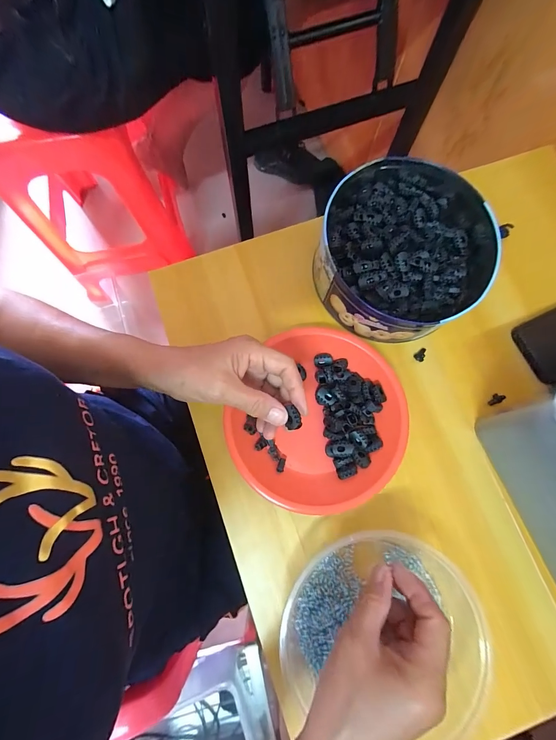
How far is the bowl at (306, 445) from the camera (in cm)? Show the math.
Endpoints: (315, 326), (315, 516)
True span ≈ 21.5 cm
Span in the image = 516 - 326 = 190 px
Focal length ≈ 310 px
Distance from the camera = focal length * true span / span in the image = 310 * 21.5 / 190 = 35.1 cm
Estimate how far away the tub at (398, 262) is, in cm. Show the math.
Endpoints: (314, 253), (502, 253)
True span ≈ 22.0 cm
Span in the image = 502 - 314 = 188 px
Distance from the camera = focal length * true span / span in the image = 310 * 22.0 / 188 = 36.3 cm
